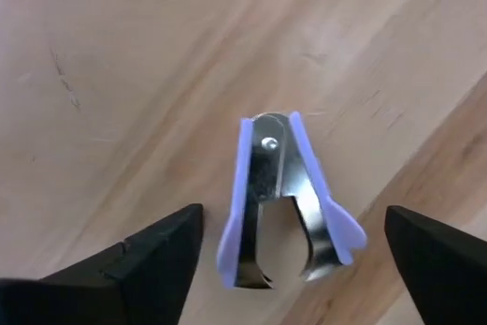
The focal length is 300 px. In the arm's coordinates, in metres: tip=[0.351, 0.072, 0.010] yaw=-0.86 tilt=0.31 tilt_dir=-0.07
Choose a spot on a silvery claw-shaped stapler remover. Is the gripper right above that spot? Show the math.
Silvery claw-shaped stapler remover: pixel (279, 173)
Spot straight below the gripper: (295, 224)
Error right in the picture ~ -0.008 m
Error up in the picture ~ 0.020 m
Picture right, in the arm's axes = (cos(yaw), sin(yaw)) = (cos(-0.86), sin(-0.86)) = (0.652, -0.758)
Picture up, in the arm's axes = (-sin(yaw), cos(yaw)) = (0.758, 0.652)
Move = error right * picture right + error up * picture up = -0.008 * (0.652, -0.758) + 0.020 * (0.758, 0.652) = (0.010, 0.019) m
Target = tip + move = (0.351, 0.072) + (0.010, 0.019) = (0.361, 0.091) m
Distance to move = sqrt(0.010**2 + 0.019**2) = 0.021 m
Lined up (within 0.02 m)? 0.021 >= 0.02, so no
